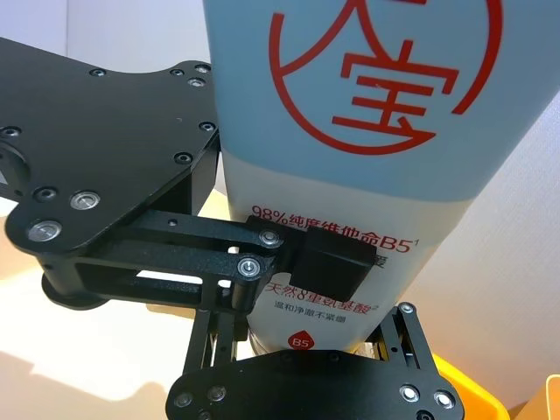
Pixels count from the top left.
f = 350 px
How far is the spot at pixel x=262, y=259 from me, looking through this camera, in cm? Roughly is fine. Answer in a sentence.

In this image, the depth of the spot at pixel x=262, y=259 is roughly 8 cm.

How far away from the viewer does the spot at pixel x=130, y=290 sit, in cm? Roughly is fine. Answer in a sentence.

The depth at the spot at pixel x=130, y=290 is 8 cm.

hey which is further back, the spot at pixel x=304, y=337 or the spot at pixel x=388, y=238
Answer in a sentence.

Comparing the spot at pixel x=304, y=337 with the spot at pixel x=388, y=238, the object at greater depth is the spot at pixel x=304, y=337.

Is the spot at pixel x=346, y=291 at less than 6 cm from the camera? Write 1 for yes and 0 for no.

0

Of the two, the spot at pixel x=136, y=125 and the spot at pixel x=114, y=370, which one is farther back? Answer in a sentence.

Between the spot at pixel x=114, y=370 and the spot at pixel x=136, y=125, the one that lies farther from the camera is the spot at pixel x=114, y=370.

